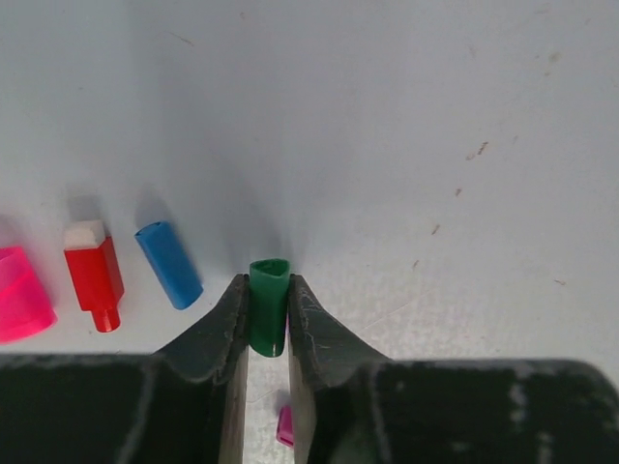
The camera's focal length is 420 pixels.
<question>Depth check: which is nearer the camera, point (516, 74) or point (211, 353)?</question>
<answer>point (211, 353)</answer>
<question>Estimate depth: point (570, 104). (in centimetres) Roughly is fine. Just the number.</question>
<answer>14</answer>
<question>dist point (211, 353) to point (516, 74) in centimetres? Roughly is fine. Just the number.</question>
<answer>12</answer>
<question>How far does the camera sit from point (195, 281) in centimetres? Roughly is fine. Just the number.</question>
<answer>15</answer>
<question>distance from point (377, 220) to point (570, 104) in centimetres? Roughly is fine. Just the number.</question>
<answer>7</answer>
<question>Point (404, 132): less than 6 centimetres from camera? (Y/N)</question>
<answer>N.</answer>
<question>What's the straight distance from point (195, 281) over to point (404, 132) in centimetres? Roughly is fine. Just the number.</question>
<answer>9</answer>
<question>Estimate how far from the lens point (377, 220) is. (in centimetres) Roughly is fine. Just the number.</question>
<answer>15</answer>
